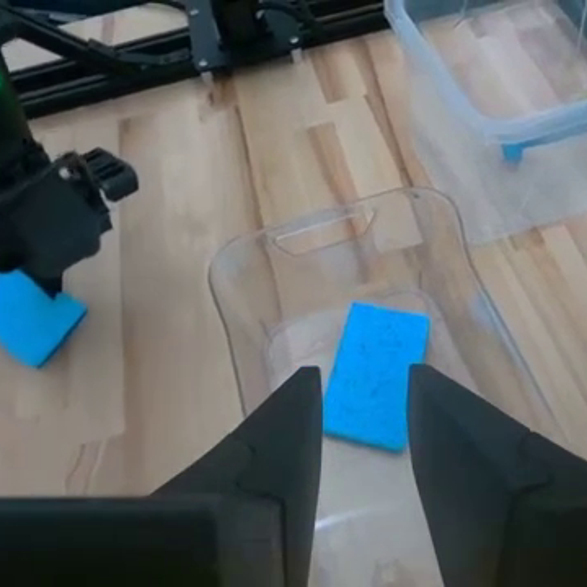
Going to the blue sponge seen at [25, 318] and then back again, does the gripper move rightward first, in the camera's view? no
If the image is split into two equal columns numbered 0 and 1 from the right, which holds the blue sponge, column 1 or column 0? column 1
